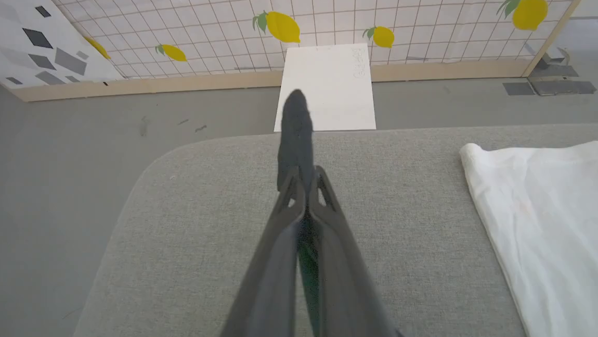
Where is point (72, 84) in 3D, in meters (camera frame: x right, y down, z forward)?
(-0.825, -0.306, 0.883)

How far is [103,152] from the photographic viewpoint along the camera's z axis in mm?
822

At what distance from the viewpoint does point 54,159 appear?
0.84 meters

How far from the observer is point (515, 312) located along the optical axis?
0.579ft

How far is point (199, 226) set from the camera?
0.26 meters

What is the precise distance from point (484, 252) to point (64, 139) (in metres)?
1.21

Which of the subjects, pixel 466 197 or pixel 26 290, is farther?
pixel 26 290

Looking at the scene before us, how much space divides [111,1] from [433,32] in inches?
32.35

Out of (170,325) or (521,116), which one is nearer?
(170,325)

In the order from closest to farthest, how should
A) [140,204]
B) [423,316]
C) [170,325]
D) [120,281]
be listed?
1. [423,316]
2. [170,325]
3. [120,281]
4. [140,204]

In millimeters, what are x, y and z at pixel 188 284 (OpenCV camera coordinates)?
(-98, 103, 229)

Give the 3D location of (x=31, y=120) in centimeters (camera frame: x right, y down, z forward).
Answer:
(-107.1, -19.2, 96.3)

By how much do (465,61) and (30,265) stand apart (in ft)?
4.39

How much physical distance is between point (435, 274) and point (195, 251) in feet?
0.68

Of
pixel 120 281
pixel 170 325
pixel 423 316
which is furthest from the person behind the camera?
pixel 120 281

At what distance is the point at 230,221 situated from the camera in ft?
0.83

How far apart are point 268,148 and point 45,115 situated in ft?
3.91

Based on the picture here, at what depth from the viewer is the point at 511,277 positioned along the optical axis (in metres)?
0.18

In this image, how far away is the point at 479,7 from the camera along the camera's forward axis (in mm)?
562

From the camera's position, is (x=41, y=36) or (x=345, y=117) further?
(x=41, y=36)

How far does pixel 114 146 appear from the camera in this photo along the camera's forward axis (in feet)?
2.71

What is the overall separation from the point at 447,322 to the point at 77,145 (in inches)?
44.03

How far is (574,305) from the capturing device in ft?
0.56
